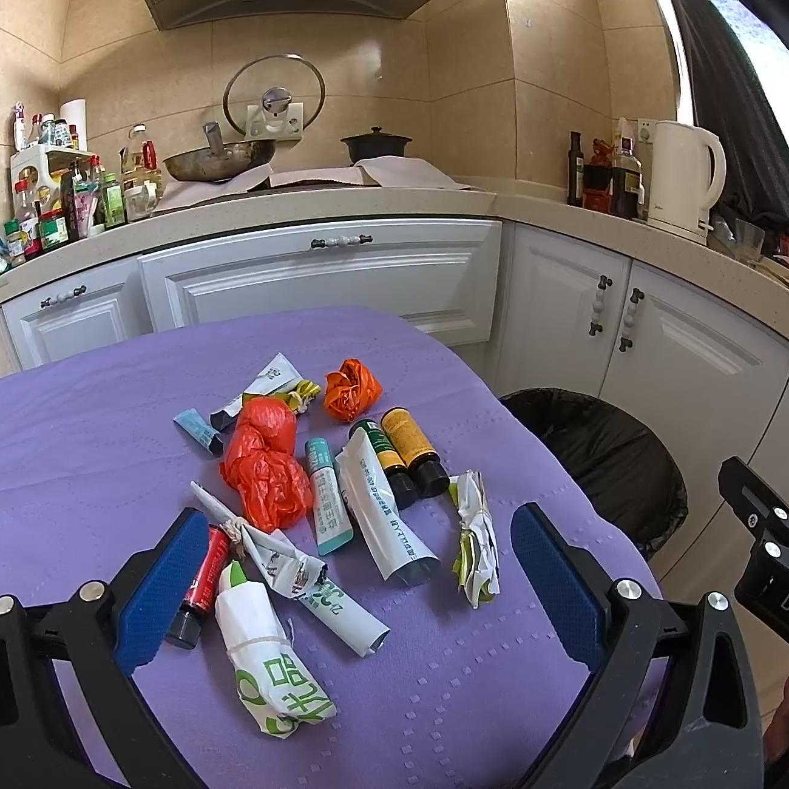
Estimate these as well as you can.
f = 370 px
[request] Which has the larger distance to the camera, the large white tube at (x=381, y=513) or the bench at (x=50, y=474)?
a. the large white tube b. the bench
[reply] b.
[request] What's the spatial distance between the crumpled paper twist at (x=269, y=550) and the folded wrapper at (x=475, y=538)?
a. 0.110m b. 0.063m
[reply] a.
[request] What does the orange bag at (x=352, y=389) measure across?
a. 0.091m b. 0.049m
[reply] b.
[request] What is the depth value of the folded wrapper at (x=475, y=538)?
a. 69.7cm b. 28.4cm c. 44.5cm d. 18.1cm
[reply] d.
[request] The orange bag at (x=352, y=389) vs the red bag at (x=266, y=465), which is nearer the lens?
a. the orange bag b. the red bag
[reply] b.
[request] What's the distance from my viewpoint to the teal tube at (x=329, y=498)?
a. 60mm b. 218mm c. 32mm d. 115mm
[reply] b.
